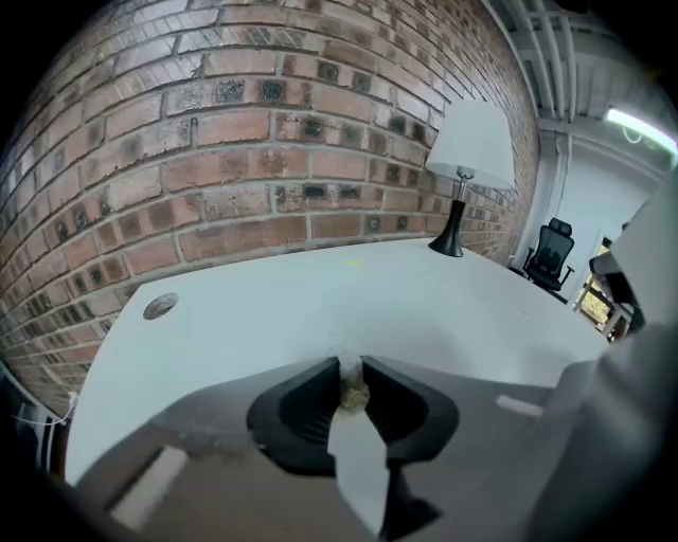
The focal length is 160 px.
Please tell me the depth of the tabletop @ 317,296 as seen from the camera. Around 7.7 inches.
distance camera pixel 234,339 Around 5.1 inches.
Depth of pixel 449,368 from the viewer? Around 4.6 inches.
pixel 292,317 or pixel 354,241 nearer to camera Pixel 292,317.
Tell me the distance from the viewpoint to pixel 252,353. Around 4.8 inches.
How much farther into the scene does pixel 224,265 lie than pixel 257,341? Around 4.6 inches.
